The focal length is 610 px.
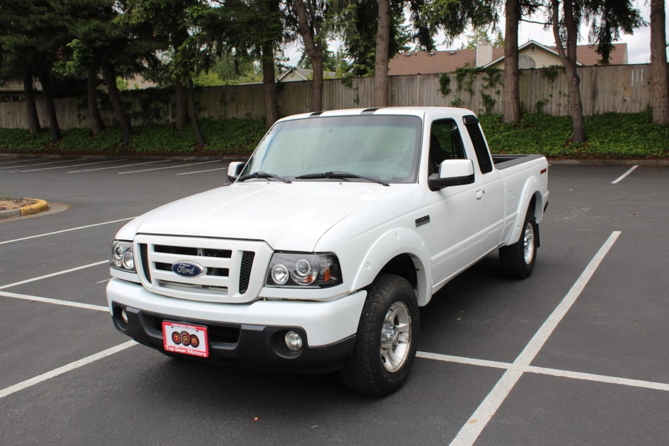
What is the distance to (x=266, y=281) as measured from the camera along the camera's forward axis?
3498 millimetres

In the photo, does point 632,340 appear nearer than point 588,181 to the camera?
Yes

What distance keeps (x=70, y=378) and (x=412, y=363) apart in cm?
251

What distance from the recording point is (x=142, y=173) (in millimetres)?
21719

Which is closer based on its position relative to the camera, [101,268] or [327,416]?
[327,416]

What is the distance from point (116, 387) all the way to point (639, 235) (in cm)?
748

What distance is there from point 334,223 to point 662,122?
20.1m

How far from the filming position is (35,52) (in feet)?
95.1

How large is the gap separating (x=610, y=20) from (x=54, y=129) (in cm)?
2907

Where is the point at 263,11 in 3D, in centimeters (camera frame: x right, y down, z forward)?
(-284, -844, 2438)

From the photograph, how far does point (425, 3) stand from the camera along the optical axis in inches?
931

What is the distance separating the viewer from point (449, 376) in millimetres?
4289

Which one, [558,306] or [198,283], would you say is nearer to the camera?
[198,283]

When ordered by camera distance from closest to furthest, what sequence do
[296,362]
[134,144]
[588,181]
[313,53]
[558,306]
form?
[296,362] → [558,306] → [588,181] → [313,53] → [134,144]

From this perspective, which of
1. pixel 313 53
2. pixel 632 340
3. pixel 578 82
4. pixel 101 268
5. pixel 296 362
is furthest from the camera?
pixel 313 53

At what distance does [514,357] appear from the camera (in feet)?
15.0

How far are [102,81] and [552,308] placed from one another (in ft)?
117

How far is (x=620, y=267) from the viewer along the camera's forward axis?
7.08m

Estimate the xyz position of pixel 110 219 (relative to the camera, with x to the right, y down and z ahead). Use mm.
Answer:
(-4283, -69, 11664)

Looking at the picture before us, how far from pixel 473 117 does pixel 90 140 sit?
31410 mm

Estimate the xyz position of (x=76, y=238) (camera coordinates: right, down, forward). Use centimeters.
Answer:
(-419, 25, 991)

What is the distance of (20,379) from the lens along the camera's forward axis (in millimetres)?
4488

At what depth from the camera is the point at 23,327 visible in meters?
5.65
